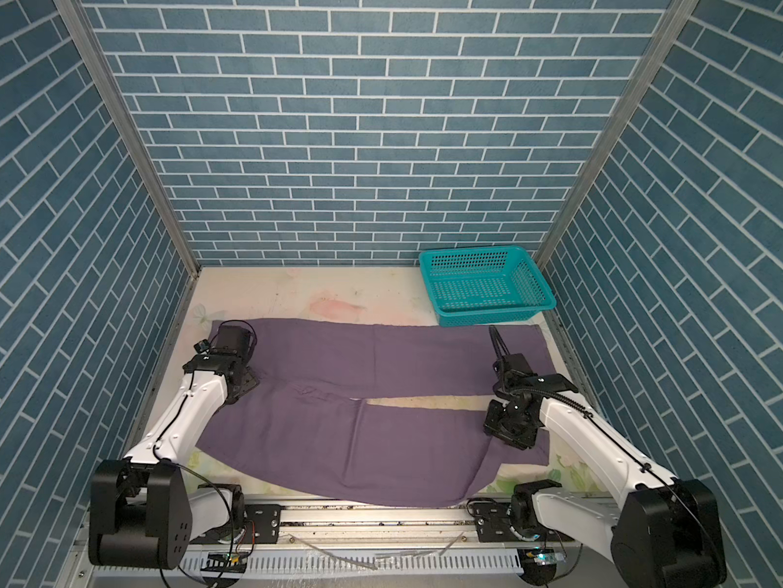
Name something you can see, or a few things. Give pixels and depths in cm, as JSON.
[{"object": "white slotted cable duct", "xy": [457, 562], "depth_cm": 71.3}]
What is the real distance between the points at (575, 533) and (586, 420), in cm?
18.4
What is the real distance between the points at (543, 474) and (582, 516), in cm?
30.9
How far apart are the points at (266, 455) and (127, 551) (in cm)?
45.0
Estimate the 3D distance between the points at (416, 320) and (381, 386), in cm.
25.8
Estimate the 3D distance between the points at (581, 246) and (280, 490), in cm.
103.7
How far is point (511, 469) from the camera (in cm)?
82.9
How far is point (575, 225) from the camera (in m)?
1.077
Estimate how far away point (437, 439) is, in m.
0.875
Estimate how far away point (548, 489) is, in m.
0.653
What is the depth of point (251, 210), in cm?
109.5
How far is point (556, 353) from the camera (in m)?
1.030
